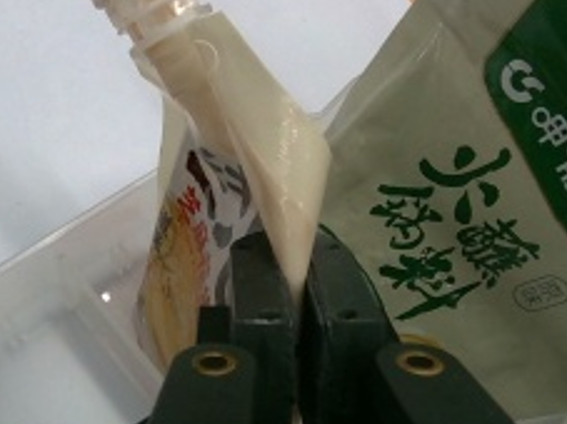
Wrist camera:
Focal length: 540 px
* **d_depth(the spot at 3,13, the spot at 468,140):** 8.8cm
* **d_depth(the spot at 338,61, the spot at 143,26):** 21.6cm
* **d_depth(the spot at 108,372, the spot at 348,288):** 12.2cm
* **the spot at 503,225 depth value:** 16.2cm
* **Euclidean the spot at 348,288–the spot at 143,26:** 5.4cm
* **the spot at 3,13 distance from the spot at 503,225:** 23.7cm
* **Distance (the spot at 468,140, the spot at 108,372):** 15.6cm
